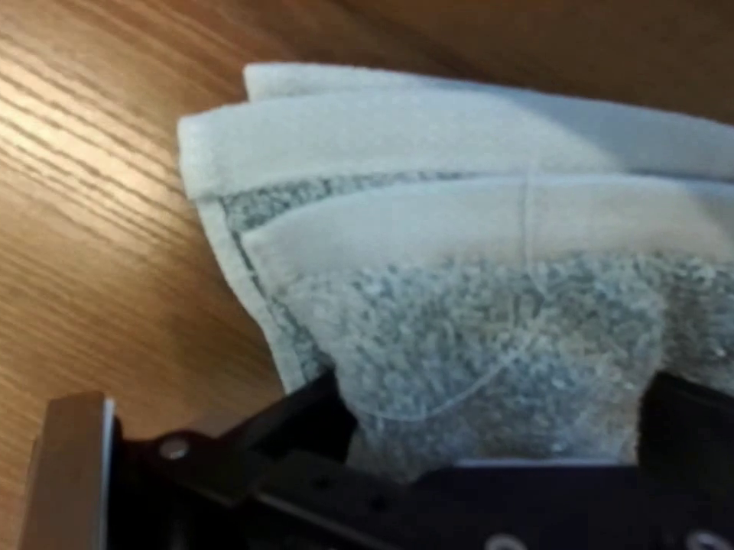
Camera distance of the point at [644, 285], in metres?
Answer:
0.121 metres.
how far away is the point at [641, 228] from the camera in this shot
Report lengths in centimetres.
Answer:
12.0 centimetres.
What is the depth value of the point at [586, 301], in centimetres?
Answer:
12.2 centimetres.
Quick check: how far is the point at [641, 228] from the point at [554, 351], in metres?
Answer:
0.032 metres.
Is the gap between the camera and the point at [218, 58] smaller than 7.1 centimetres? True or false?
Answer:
False.
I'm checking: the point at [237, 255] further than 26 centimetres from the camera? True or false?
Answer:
False.
